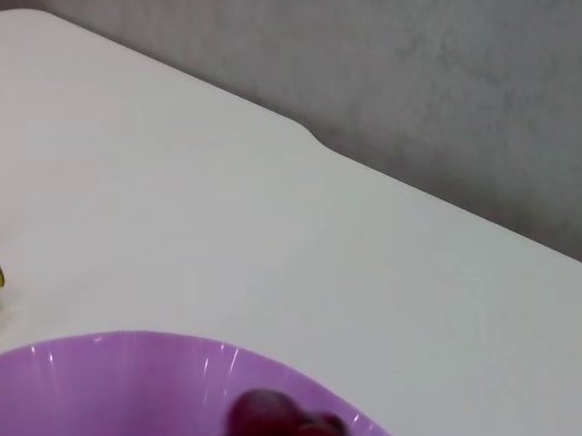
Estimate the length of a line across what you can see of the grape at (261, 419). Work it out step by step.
Physical size ≈ 3.0 cm
Edges: (227, 419), (301, 419)
Size in the image = 301 − 227 = 74 px
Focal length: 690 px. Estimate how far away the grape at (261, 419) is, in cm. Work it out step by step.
Depth = focal length × physical size / size in the image = 690 × 3.0 / 74 = 28.0 cm
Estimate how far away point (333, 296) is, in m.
0.430
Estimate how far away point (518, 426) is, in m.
0.354
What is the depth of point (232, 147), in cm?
60.6
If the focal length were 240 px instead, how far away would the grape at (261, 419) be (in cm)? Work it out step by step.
Depth = focal length × physical size / size in the image = 240 × 3.0 / 74 = 9.7 cm
